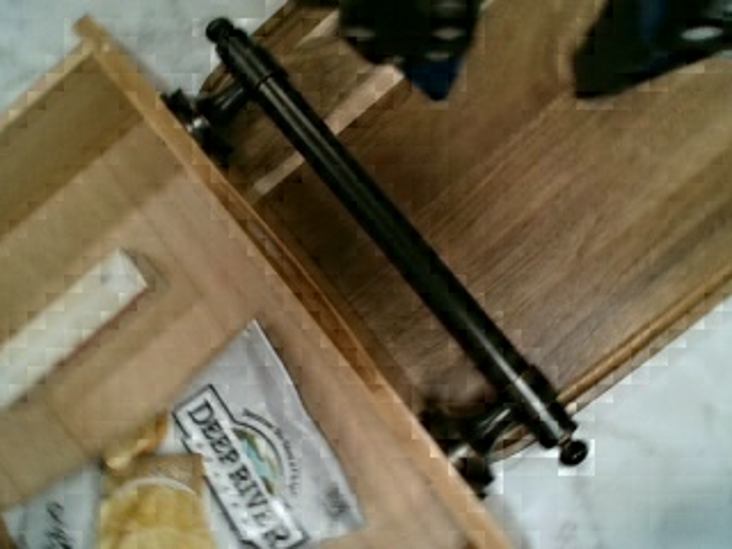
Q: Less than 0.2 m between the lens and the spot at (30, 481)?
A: no
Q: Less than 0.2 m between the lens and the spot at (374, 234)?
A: no
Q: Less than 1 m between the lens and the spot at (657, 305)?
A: yes
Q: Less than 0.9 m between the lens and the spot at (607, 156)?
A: yes
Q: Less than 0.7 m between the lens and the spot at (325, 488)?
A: yes
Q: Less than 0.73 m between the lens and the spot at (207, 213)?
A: yes
